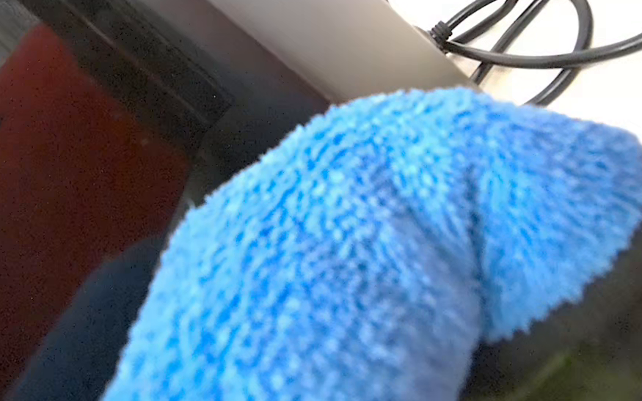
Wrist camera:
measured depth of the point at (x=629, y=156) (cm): 6.2
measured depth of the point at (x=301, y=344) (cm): 5.0
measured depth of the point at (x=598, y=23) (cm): 23.9
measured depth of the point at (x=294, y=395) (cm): 4.8
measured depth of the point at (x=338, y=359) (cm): 5.0
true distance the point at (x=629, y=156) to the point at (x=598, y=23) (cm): 21.8
